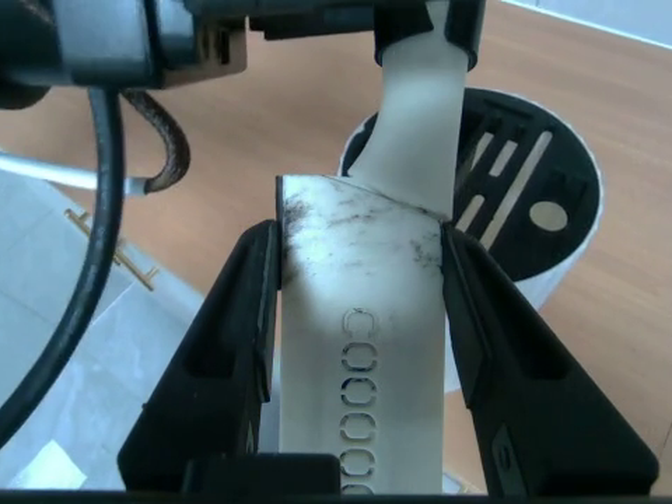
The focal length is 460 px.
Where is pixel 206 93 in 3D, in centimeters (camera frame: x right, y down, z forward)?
(-18.5, -22.7, 64.6)

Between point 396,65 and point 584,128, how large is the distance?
500 millimetres

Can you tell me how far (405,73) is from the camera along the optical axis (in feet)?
0.451

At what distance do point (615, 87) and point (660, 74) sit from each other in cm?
6.1

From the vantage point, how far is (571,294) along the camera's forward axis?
1.423 feet

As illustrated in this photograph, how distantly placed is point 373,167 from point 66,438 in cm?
141.4

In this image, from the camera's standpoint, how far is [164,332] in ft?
4.348

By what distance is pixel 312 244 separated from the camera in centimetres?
13.5

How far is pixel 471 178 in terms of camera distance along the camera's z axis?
0.276 metres

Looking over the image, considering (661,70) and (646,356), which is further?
(661,70)

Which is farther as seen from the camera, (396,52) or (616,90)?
(616,90)

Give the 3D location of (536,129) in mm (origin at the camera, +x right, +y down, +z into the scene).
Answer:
(123, -75, 282)

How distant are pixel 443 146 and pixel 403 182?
0.017 m

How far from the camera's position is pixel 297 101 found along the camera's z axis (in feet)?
2.025

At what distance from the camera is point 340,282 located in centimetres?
13.1

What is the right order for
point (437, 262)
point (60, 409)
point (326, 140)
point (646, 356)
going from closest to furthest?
point (437, 262)
point (646, 356)
point (326, 140)
point (60, 409)

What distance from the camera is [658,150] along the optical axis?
0.519 meters

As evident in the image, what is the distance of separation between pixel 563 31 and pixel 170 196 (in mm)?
579

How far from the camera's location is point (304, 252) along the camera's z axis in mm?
135

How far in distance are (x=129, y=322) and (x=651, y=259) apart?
1308 millimetres

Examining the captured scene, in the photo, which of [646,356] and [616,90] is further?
[616,90]

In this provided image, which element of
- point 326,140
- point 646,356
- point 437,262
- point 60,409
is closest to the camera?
point 437,262

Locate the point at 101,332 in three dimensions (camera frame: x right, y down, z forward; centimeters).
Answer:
(-70.0, 24.0, 134.5)
